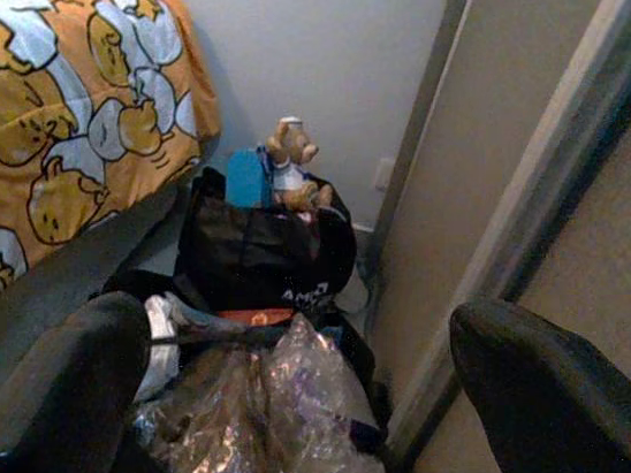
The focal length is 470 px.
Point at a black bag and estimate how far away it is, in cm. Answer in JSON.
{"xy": [243, 258], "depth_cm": 88.0}
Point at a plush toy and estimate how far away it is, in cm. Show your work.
Location: (291, 150)
Edges: (284, 117), (308, 211)
Span in the image = sqrt((308 - 284)^2 + (211 - 117)^2) = 97 px
Physical span ≈ 19.8 cm
Depth = focal length * physical span / span in the image = 470 * 19.8 / 97 = 95.9 cm
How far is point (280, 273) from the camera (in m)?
0.89
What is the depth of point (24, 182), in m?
0.70
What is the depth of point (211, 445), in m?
0.52
